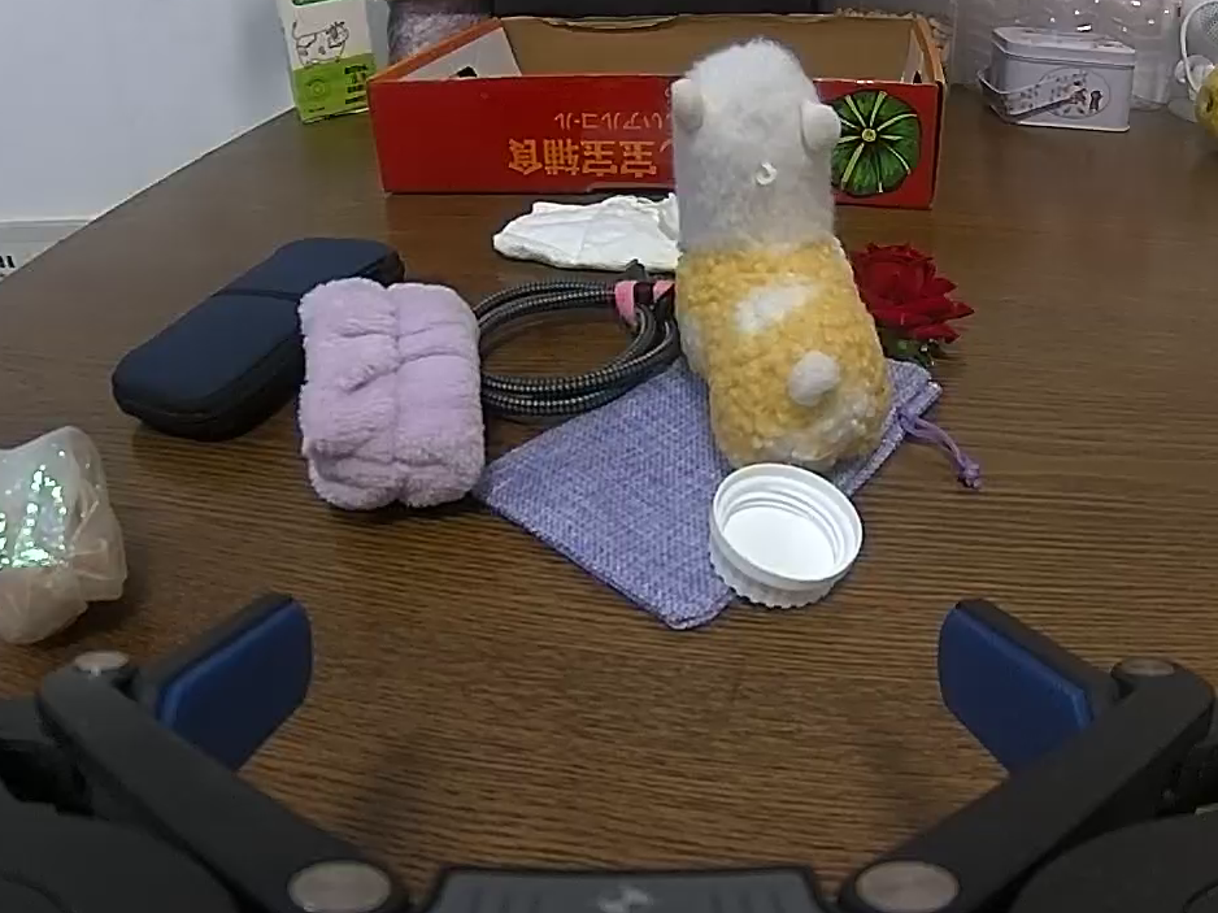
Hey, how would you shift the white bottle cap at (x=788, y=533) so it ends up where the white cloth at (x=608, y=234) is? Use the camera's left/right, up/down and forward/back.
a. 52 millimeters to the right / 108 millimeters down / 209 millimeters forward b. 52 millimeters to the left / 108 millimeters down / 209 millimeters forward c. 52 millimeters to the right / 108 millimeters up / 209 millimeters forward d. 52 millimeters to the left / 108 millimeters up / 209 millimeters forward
d.

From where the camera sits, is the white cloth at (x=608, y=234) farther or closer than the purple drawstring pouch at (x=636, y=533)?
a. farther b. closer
a.

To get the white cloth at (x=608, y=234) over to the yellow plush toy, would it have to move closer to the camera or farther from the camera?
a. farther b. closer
b.

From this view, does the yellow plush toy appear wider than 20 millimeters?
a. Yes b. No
a.

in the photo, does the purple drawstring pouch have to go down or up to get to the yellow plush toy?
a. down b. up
b.

